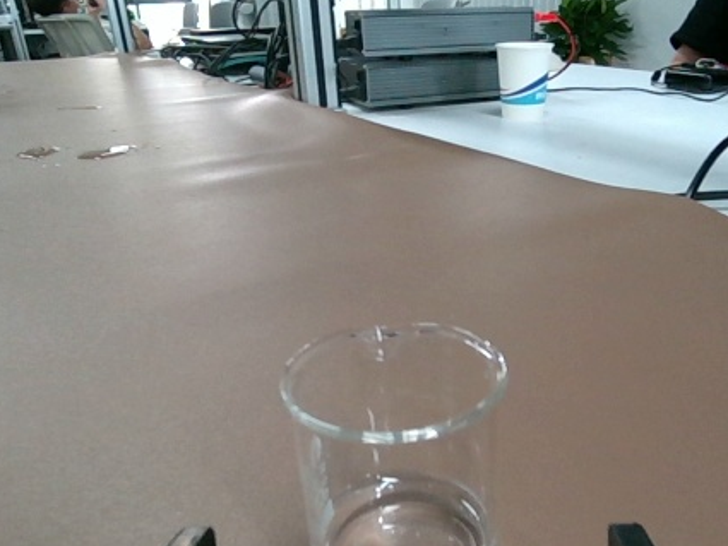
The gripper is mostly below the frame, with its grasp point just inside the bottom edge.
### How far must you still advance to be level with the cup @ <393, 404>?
Approx. 26mm

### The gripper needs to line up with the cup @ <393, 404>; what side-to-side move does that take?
8mm to the left

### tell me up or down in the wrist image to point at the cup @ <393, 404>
Up

